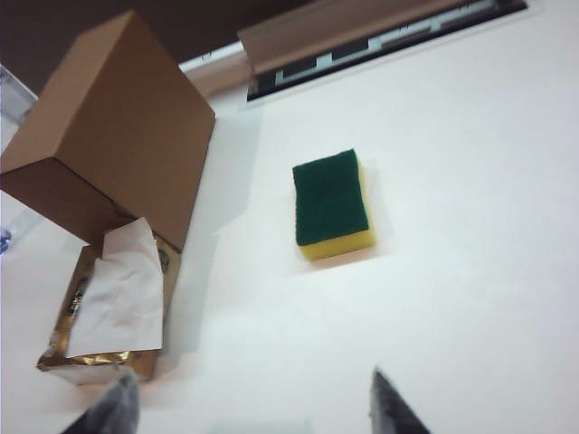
Q1. At what distance from the camera does the box seen at (x=107, y=153) appear (mm)?
A1. Approx. 398 mm

Q2. Before I do anything, I need to know how wide the sponge is. (Unit: mm)
A2. Approx. 66 mm

Q3. Please determine how far apart the sponge seen at (x=332, y=221) and the box seen at (x=107, y=153) are. (Unit: mm)
A3. Approx. 226 mm

